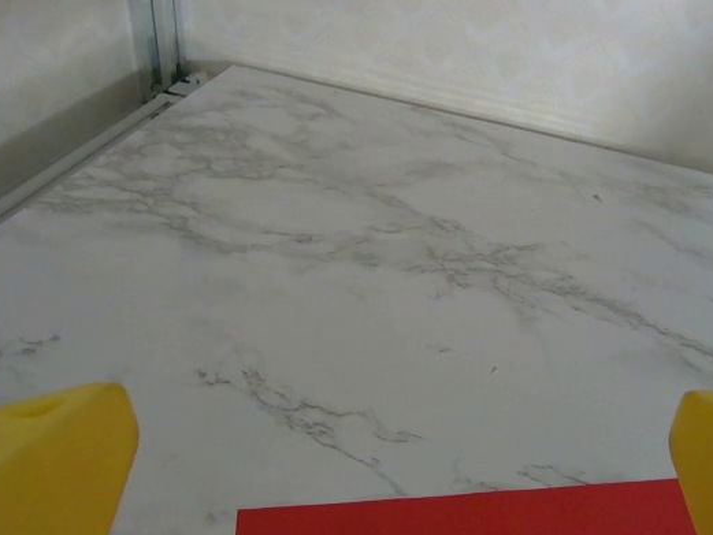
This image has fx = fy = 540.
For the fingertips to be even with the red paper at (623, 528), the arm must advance 5.5 cm.
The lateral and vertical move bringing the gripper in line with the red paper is 8.3 cm to the right and 11.7 cm down.
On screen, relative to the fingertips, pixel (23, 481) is lower.
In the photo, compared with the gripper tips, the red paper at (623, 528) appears lower.
